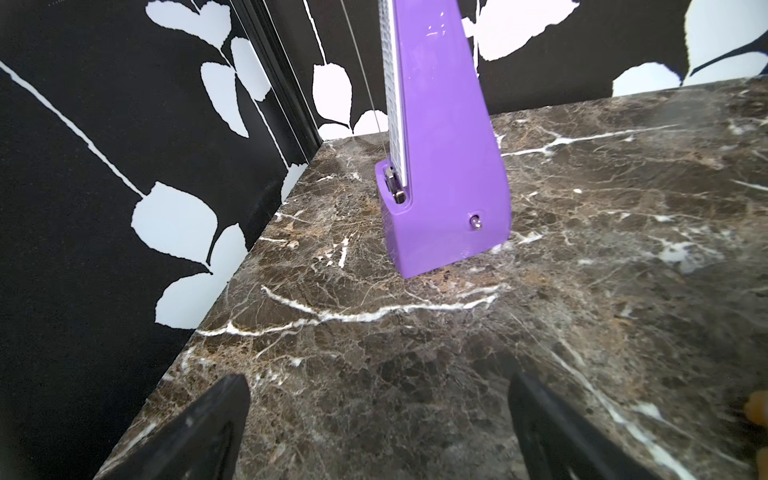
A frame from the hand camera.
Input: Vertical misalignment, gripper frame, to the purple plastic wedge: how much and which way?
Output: Up: 2.4 centimetres
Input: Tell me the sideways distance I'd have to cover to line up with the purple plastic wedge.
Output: Right: 6.1 centimetres
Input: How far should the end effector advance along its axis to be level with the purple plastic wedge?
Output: 13.6 centimetres
